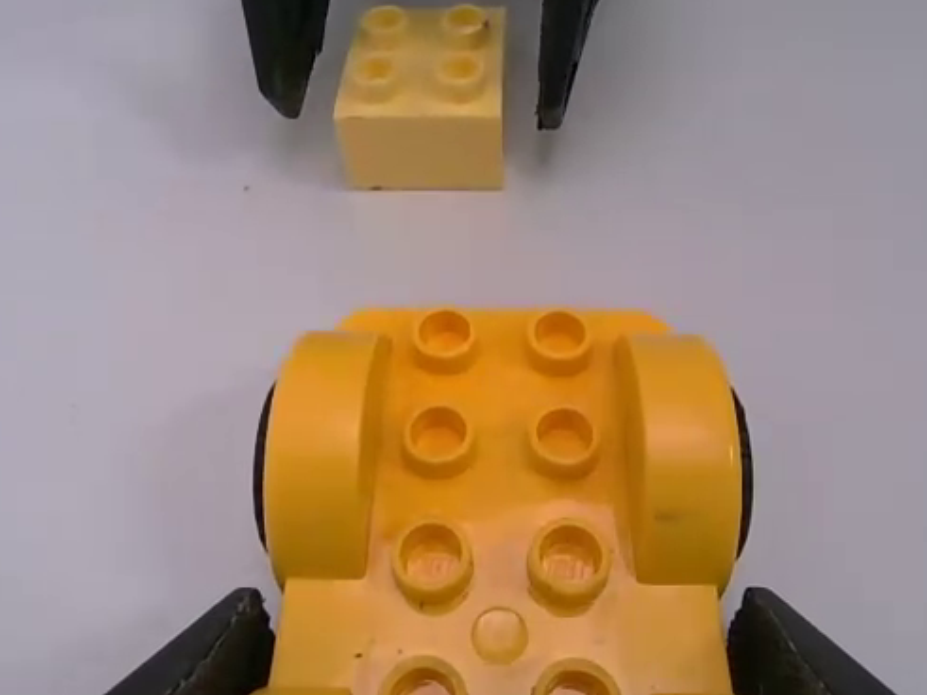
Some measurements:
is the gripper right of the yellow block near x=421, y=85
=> yes
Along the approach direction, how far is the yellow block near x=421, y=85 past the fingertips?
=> about 8.1 centimeters
